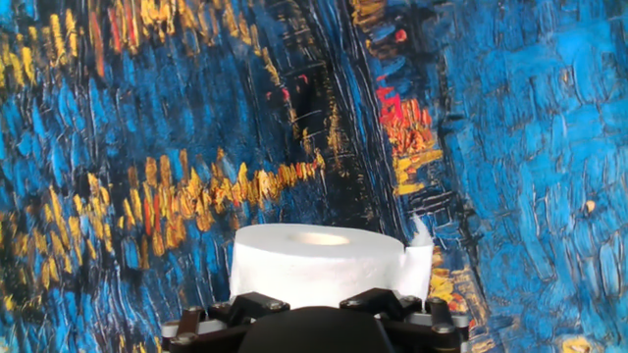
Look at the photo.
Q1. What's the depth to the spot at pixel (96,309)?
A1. 0.349m.

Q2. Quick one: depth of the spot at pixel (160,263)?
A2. 0.343m.

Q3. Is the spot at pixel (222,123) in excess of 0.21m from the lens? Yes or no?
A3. Yes.

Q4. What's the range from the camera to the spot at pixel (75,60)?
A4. 0.336m.

